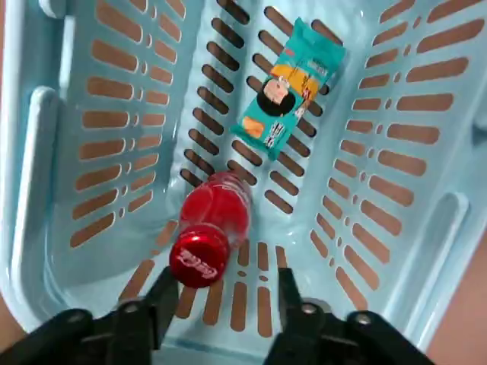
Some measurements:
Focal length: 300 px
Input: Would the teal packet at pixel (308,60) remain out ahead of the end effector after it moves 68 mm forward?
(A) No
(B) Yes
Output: (B)
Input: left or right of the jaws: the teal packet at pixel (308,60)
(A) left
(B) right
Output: (B)
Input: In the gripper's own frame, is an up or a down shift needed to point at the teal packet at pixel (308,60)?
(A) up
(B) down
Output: (A)
